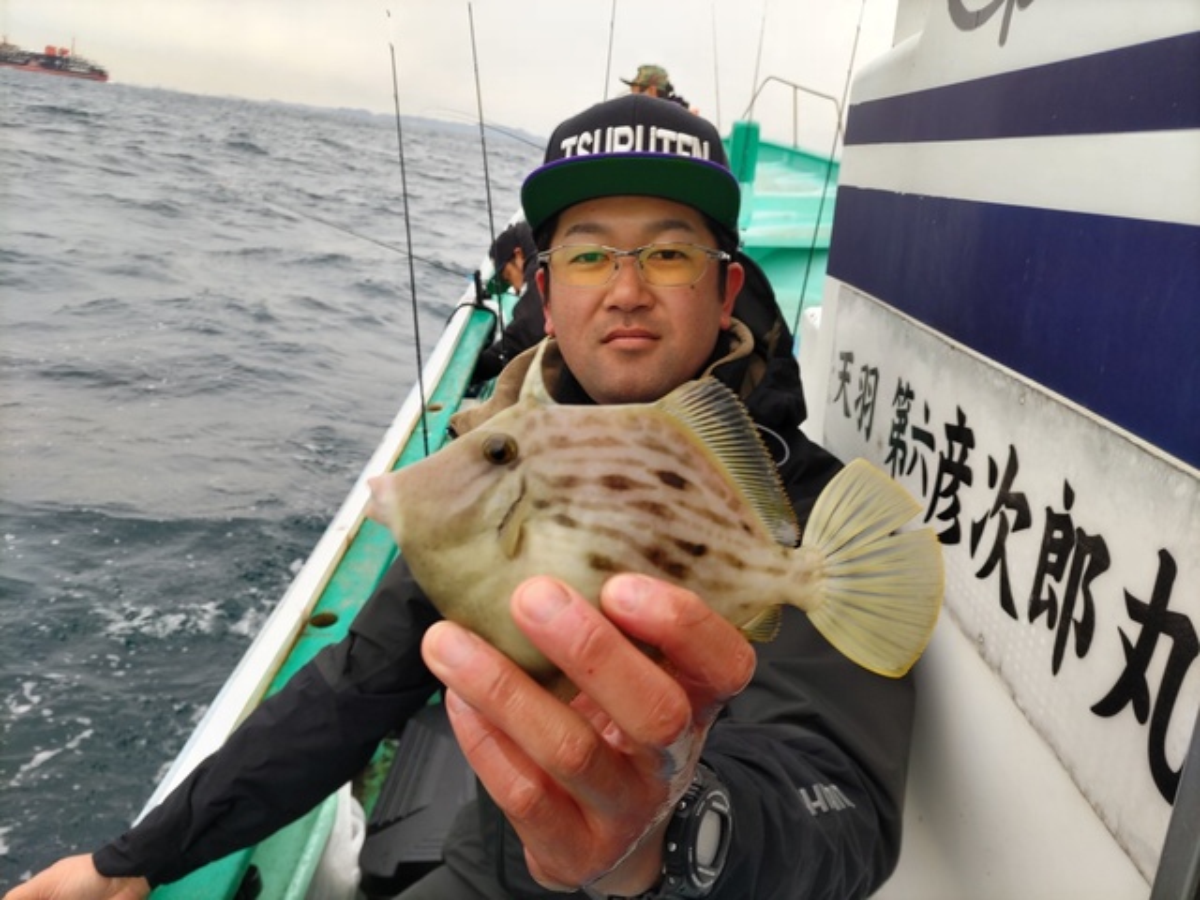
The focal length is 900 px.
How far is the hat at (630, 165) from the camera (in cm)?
79.2
